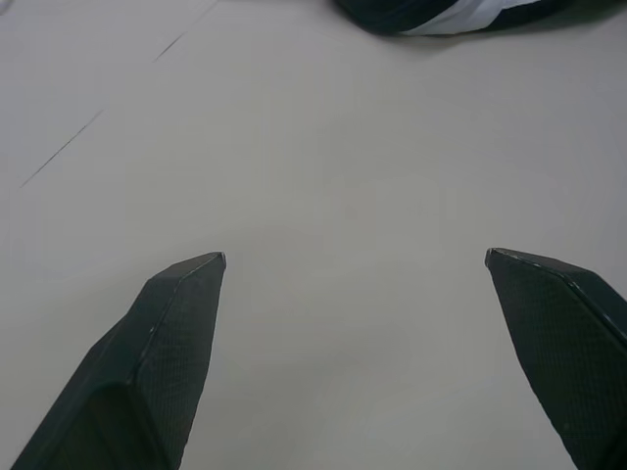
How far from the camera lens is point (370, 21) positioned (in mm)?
280

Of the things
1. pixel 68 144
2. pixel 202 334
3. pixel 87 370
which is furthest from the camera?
pixel 68 144

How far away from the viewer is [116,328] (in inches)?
2.49

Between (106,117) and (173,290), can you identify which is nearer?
(173,290)

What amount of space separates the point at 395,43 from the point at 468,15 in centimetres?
5.1

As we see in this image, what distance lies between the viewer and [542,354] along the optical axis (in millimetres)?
76

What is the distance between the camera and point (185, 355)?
7.1 centimetres

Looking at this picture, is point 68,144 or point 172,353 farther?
point 68,144

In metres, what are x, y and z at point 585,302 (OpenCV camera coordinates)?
(0.047, 0.011, 0.065)

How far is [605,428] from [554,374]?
1.3 cm

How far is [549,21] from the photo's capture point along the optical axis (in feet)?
0.88

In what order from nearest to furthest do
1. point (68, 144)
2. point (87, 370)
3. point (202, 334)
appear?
point (87, 370) < point (202, 334) < point (68, 144)

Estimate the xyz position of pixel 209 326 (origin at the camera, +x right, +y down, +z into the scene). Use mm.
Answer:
(-23, 20, 85)

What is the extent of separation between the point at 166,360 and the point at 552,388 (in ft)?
0.23

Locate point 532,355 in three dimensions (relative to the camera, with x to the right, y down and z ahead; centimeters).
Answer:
(4.6, 2.5, 7.9)

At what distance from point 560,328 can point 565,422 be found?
0.02 metres

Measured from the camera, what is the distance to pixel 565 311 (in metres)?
0.07

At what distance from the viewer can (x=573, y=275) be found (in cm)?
7.0

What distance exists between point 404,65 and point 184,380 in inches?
9.72

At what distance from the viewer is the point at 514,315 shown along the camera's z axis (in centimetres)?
8.7

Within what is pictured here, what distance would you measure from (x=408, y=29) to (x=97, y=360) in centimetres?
28.6

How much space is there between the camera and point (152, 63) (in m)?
0.29
